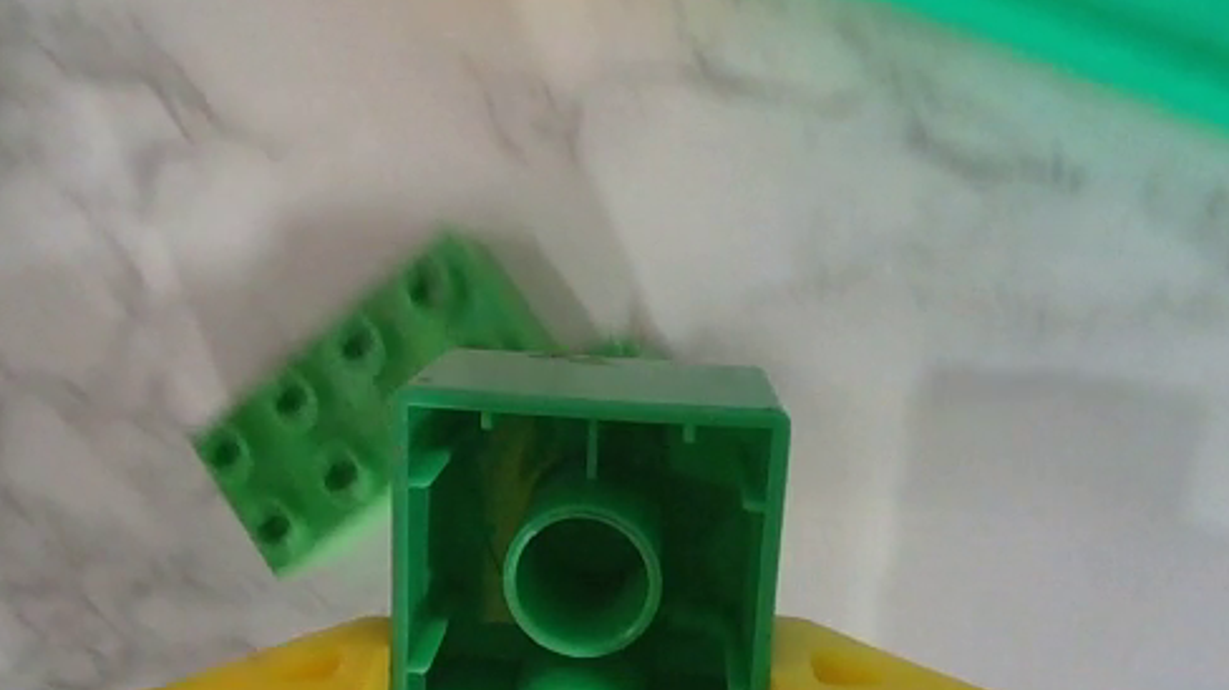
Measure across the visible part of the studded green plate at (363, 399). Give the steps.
Actual size ≈ 6.5 cm
Edge pixels: (238, 512), (511, 281)
Size in the image = √((511 − 238)² + (512 − 281)²) = 358 px
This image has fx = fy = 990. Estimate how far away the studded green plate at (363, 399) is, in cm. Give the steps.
Distance from the camera = focal length × actual size / size in the image = 990 × 6.5 / 358 = 18.0 cm
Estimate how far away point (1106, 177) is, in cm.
16.6
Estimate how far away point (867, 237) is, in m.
0.175
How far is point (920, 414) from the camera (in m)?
0.172
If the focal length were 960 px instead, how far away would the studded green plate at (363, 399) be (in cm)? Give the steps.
Distance from the camera = focal length × actual size / size in the image = 960 × 6.5 / 358 = 17.4 cm
